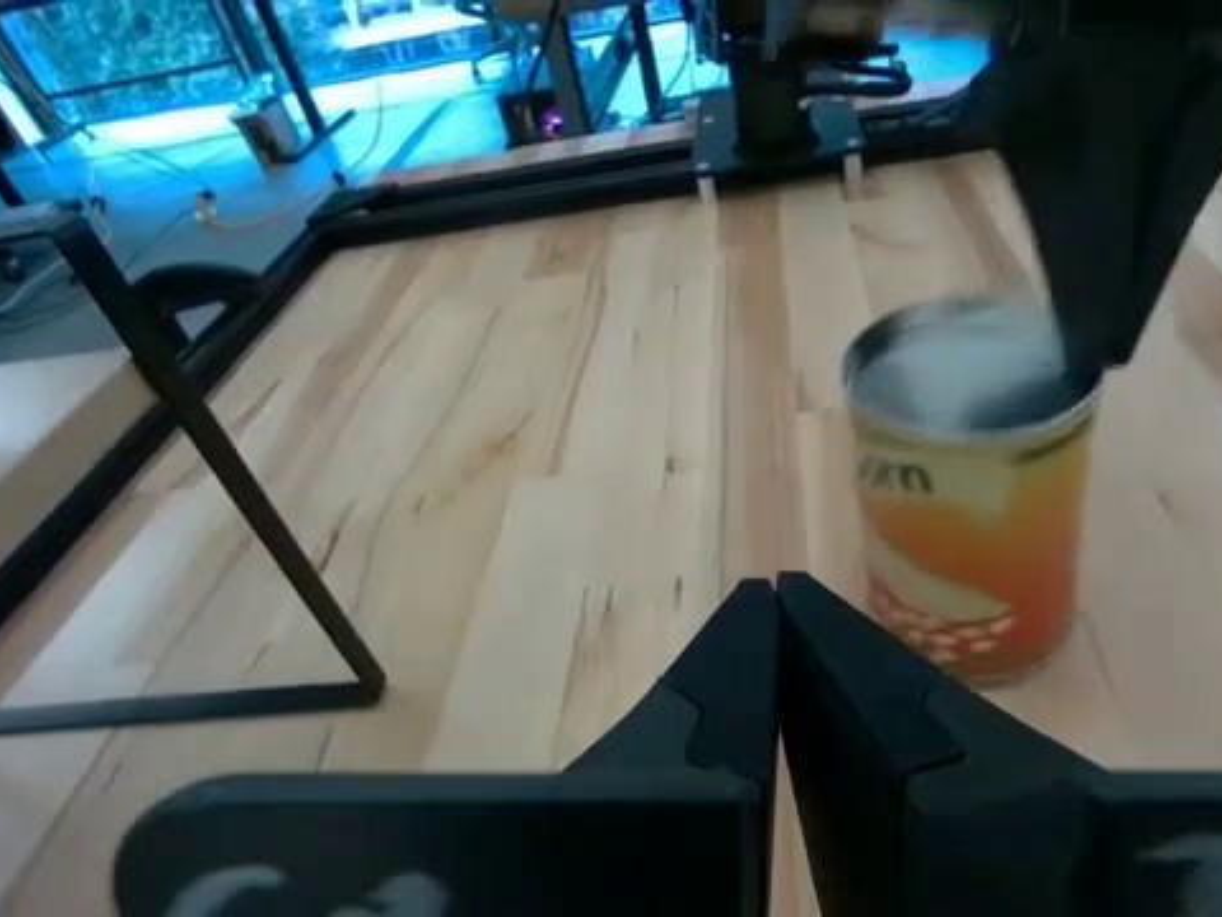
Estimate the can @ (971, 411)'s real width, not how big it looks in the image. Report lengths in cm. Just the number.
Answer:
6.0
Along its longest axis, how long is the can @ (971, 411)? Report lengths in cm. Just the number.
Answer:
11.6
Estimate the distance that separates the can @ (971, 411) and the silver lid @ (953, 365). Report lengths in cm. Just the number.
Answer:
2.1
